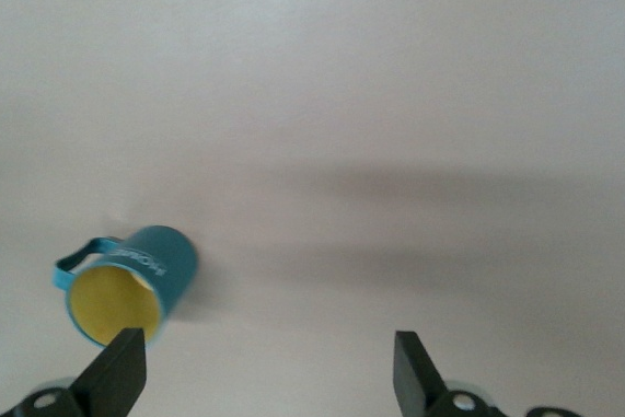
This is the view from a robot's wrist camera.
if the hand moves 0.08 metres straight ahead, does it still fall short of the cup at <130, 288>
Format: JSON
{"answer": true}
